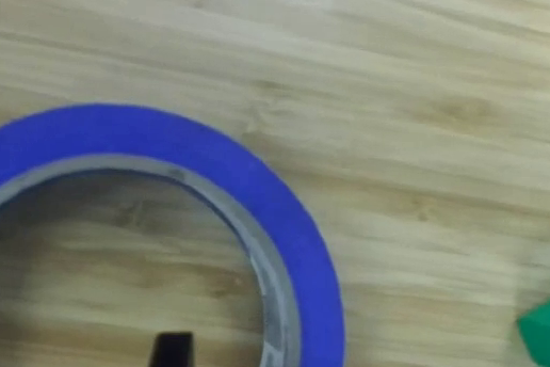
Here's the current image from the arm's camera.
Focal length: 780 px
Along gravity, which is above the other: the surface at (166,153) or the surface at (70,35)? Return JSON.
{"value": "surface at (166,153)"}
